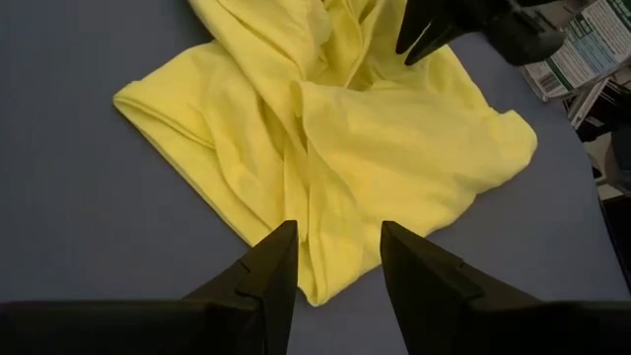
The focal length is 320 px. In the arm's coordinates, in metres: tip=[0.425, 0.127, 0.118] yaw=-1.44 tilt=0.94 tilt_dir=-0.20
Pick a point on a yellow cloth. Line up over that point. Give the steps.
Yellow cloth: at (327, 137)
Spot straight below the gripper: (261, 294)
Gap right in the image ≈ 0.026 m
Gap up in the image ≈ 0.096 m
Image right, in the arm's axes = (cos(yaw), sin(yaw)) = (cos(-1.44), sin(-1.44)) = (0.130, -0.991)
Image up, in the arm's axes = (-sin(yaw), cos(yaw)) = (0.991, 0.130)
Move = gap right * image right + gap up * image up = 0.026 * (0.130, -0.991) + 0.096 * (0.991, 0.130) = (0.099, -0.013) m
New position = tip + move = (0.425, 0.127) + (0.099, -0.013) = (0.524, 0.114) m
Distance to move = sqrt(0.099^2 + (-0.013)^2) = 0.100 m
Already lined up (within 0.02 m)? 0.100 >= 0.02, so no
